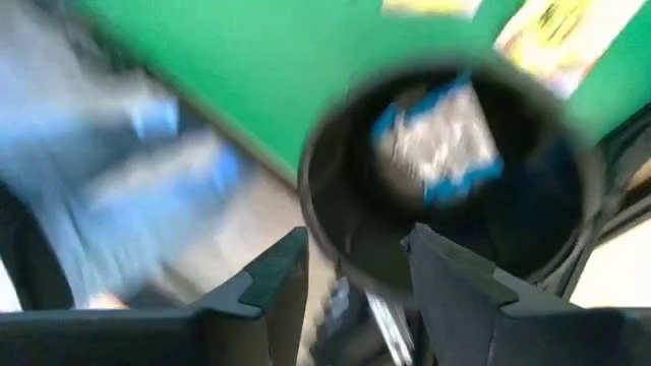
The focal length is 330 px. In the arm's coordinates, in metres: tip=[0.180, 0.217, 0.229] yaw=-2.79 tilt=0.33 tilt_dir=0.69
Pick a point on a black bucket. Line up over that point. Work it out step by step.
Black bucket: pixel (336, 254)
Going straight down, the gripper lands at: (419, 98)
Offset right in the picture ≈ -0.038 m
Offset up in the picture ≈ -0.093 m
Picture right, in the arm's axes = (cos(yaw), sin(yaw)) = (cos(-2.79), sin(-2.79)) = (-0.939, -0.344)
Picture up, in the arm's axes = (-sin(yaw), cos(yaw)) = (0.344, -0.939)
Move = offset right × picture right + offset up × picture up = -0.038 × (-0.939, -0.344) + (-0.093) × (0.344, -0.939) = (0.004, 0.100) m
Goal = tip + move = (0.180, 0.217) + (0.004, 0.100) = (0.184, 0.317) m
Distance to move = √(0.004² + 0.100²) = 0.100 m
Lined up to begin with (within 0.02 m)? 0.100 ≥ 0.02, so no
